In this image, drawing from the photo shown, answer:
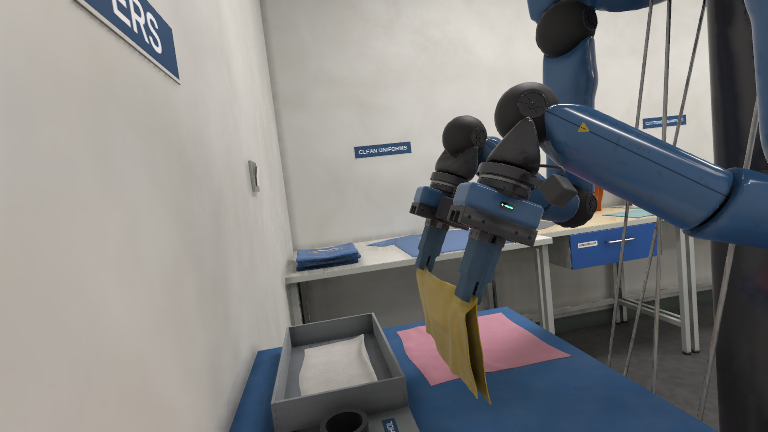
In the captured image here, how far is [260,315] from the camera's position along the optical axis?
95.2 centimetres

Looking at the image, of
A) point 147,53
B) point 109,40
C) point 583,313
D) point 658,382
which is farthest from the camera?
point 583,313

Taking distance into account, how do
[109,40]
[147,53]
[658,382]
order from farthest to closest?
[658,382], [147,53], [109,40]

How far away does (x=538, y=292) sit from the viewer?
199.2 cm

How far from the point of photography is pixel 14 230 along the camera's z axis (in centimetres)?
21.8

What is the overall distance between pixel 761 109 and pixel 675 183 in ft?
0.413

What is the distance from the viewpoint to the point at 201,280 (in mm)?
535

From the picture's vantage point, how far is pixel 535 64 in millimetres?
2507

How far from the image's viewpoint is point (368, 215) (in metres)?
2.373

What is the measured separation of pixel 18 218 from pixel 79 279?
64 mm

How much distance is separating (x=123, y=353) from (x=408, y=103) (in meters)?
2.240

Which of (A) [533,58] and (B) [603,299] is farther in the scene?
(B) [603,299]

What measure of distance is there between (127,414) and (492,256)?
37.7 centimetres

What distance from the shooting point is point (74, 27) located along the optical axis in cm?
30.4

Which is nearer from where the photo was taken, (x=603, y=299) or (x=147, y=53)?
(x=147, y=53)

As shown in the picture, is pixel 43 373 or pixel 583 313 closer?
pixel 43 373

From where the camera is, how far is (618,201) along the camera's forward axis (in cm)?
267.1

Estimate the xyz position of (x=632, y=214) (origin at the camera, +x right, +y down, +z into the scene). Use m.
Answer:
(1.390, -0.008, 2.176)

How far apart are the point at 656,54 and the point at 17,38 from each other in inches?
131.67

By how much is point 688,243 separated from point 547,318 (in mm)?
990

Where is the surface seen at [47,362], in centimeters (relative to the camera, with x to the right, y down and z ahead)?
(-19.9, 8.7, 23.0)

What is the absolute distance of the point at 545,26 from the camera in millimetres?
786

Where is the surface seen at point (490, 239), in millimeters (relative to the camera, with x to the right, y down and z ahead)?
(128, 28, 468)
